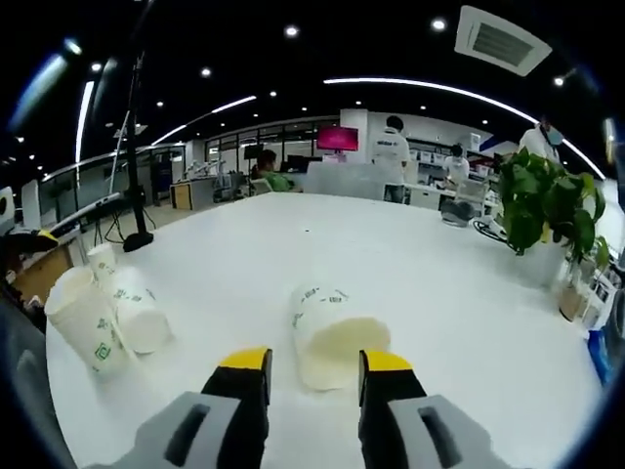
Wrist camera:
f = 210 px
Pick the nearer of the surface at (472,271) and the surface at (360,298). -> surface at (360,298)
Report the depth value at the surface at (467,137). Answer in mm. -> 3443
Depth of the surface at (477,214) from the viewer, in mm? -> 2067
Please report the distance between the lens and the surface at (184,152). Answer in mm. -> 4797
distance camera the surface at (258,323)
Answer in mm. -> 214
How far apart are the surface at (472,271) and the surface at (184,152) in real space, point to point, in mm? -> 6869
